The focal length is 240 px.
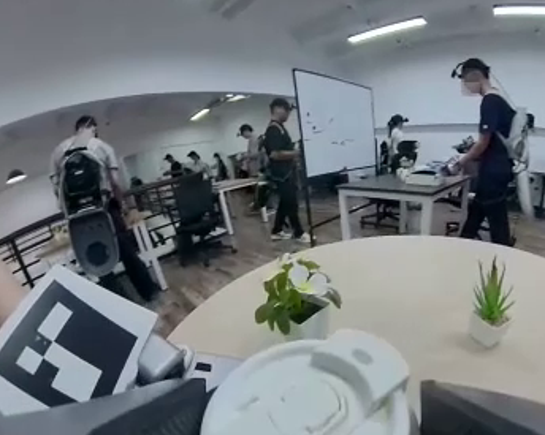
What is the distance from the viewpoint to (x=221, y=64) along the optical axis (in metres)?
3.46

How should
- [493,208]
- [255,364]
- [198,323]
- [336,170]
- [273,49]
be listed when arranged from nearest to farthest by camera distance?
1. [255,364]
2. [198,323]
3. [493,208]
4. [336,170]
5. [273,49]

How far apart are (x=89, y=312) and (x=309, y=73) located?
2227mm

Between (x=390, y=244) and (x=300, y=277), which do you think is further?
(x=390, y=244)

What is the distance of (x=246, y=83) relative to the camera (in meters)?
3.74

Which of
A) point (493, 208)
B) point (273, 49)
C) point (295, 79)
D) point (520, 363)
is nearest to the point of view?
point (520, 363)

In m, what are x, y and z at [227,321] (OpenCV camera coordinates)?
(-0.092, 0.198, 0.435)

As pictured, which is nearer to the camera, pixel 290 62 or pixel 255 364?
pixel 255 364

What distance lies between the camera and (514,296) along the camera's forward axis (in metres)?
0.31

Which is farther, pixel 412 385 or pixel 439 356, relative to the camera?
pixel 439 356

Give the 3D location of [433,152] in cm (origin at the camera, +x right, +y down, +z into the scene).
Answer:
(270.8, -124.0, 362.1)

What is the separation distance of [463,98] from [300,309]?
181.61 inches

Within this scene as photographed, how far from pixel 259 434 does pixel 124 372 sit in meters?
0.07

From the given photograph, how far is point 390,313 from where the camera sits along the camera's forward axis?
36.3 centimetres

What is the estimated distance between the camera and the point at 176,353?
0.374ft

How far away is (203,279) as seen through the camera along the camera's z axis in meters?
2.52

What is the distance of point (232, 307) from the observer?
1.576 ft

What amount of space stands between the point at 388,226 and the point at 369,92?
63.65 inches

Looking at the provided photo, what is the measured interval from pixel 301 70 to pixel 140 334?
2168 millimetres

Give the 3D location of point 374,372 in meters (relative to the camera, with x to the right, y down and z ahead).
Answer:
(0.033, 0.051, 0.064)

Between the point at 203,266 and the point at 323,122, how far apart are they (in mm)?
2056

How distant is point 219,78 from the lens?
347.3 centimetres

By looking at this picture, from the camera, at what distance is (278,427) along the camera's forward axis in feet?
0.19
